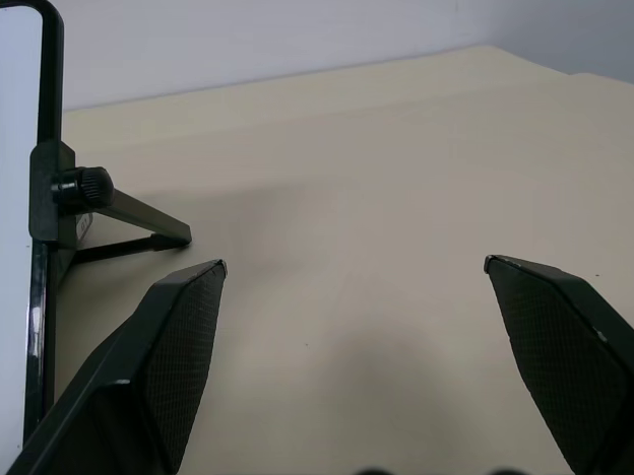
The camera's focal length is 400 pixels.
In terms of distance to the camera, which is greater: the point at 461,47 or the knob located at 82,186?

point at 461,47

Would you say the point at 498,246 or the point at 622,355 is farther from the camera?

point at 498,246

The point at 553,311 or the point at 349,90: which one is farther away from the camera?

point at 349,90

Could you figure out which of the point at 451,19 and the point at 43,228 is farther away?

point at 451,19

